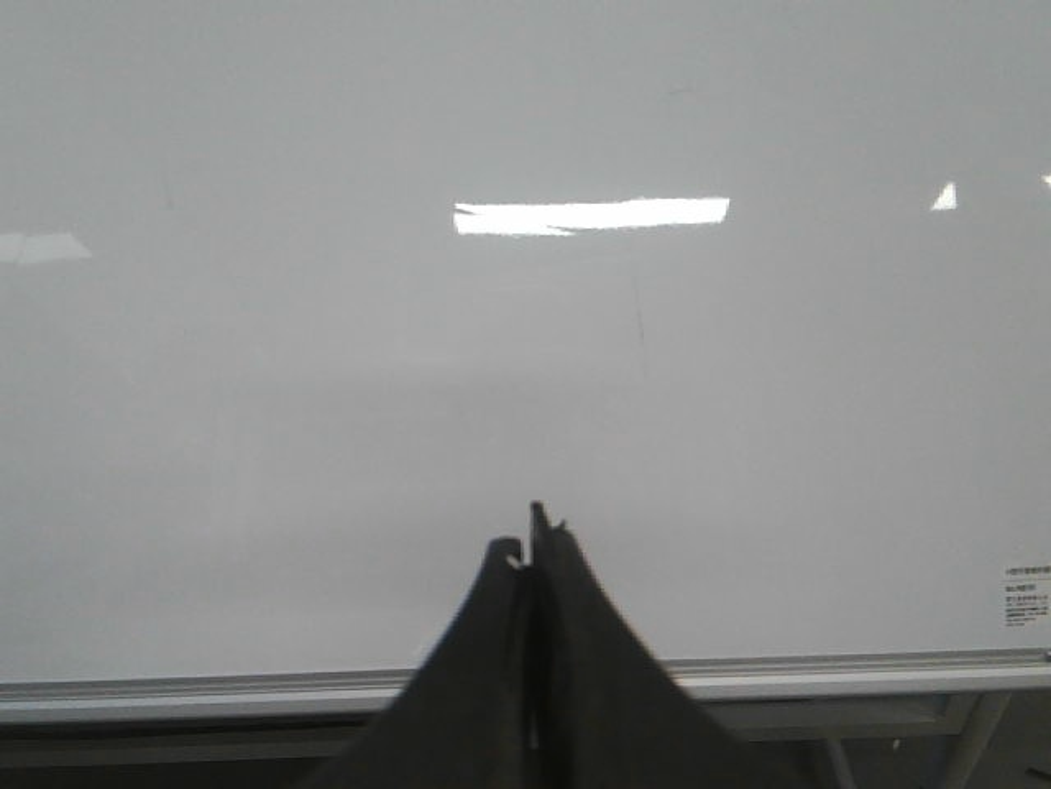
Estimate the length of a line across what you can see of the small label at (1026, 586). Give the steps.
True size ≈ 2.7 cm
Opposite edges: (1026, 566), (1026, 625)
Size in the image = 625 - 566 = 59 px
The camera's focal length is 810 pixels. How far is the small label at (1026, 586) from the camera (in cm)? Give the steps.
Depth = focal length × true size / size in the image = 810 × 2.7 / 59 = 37.1 cm
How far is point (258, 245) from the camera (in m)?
0.346
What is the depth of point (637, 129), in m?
0.340
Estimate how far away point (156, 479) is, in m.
0.355
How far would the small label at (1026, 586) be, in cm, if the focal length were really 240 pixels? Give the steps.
Depth = focal length × true size / size in the image = 240 × 2.7 / 59 = 11.0 cm
